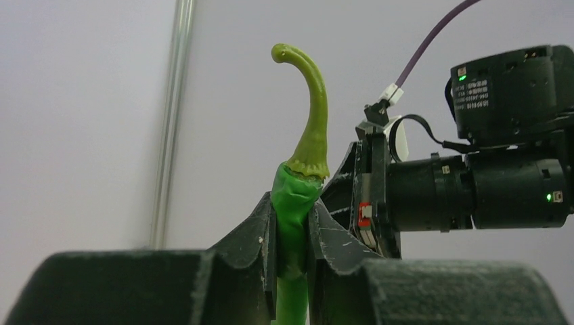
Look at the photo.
Query: Estimate how far the spot at pixel (x=30, y=122) lies from the spot at pixel (x=376, y=120) in the physical scene. Give it in inches.
Result: It's about 22.2 inches.
Query: Estimate how far the spot at pixel (x=288, y=185) lies from the spot at pixel (x=107, y=127) in the physical scene. Give it in inches.
Result: It's about 25.6 inches.
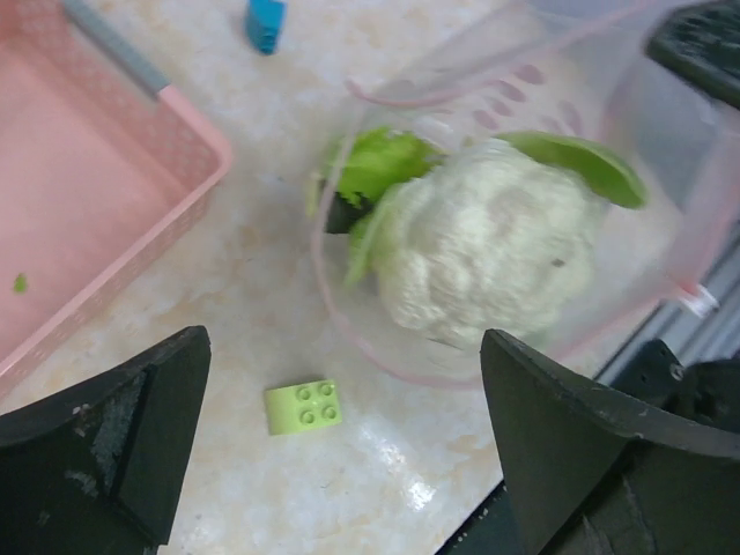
Query: Estimate how far the spot at pixel (x=252, y=268) lies from the spot at pixel (x=650, y=324) in the physical scene. Give it in inches.
Result: It's about 15.7 inches.
Query: Estimate how far the spot at pixel (x=739, y=311) lies from the spot at pixel (x=283, y=112) in the physical scene. Give it in inches.
Result: It's about 20.8 inches.
